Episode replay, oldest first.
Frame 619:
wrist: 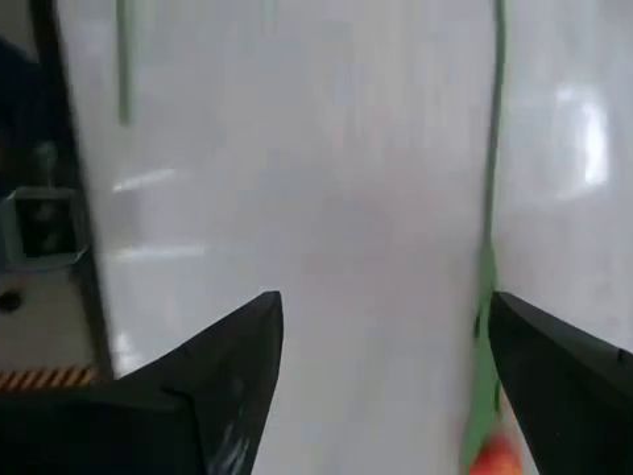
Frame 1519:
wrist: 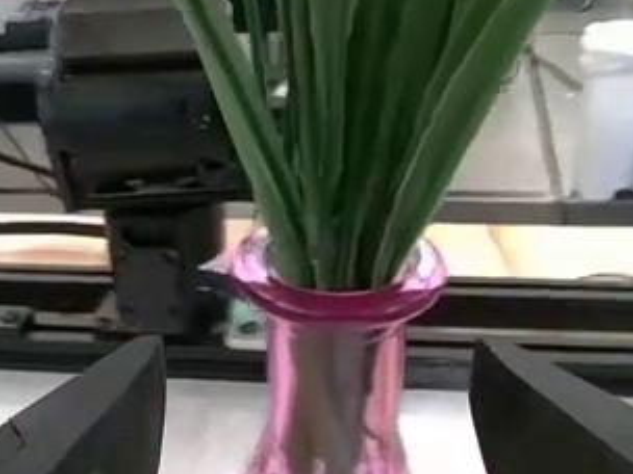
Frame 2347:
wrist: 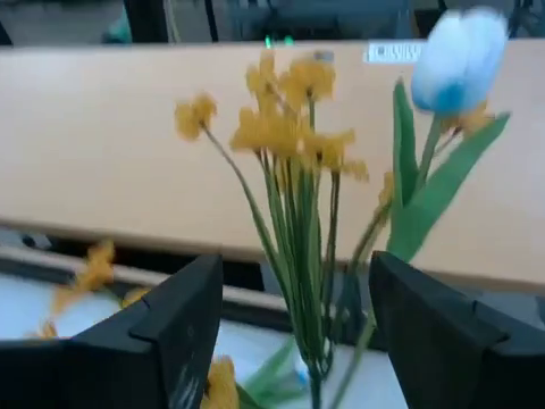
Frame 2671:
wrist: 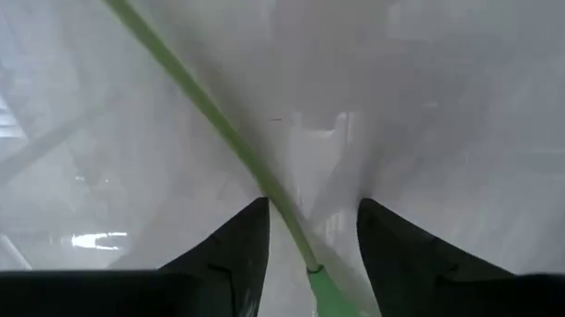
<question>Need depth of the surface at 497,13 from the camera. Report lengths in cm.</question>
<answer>I'd estimate 7.2 cm.</answer>
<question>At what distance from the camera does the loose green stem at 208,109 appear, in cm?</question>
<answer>The loose green stem at 208,109 sits about 9.2 cm away.</answer>
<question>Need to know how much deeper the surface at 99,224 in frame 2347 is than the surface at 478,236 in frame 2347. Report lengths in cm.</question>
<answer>Looks like 7.5 cm.</answer>
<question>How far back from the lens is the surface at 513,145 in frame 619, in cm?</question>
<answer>20.4 cm, roughly.</answer>
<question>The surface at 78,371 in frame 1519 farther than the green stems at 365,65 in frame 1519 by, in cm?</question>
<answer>Estimated 19.8 cm.</answer>
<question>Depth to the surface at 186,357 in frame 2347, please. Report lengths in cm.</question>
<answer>Roughly 7.1 cm.</answer>
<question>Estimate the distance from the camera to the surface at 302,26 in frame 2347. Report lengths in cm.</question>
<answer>Looks like 243.2 cm.</answer>
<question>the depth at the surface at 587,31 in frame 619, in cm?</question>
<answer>Roughly 18.8 cm.</answer>
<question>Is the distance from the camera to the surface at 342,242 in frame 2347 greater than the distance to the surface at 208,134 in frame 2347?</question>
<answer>No</answer>
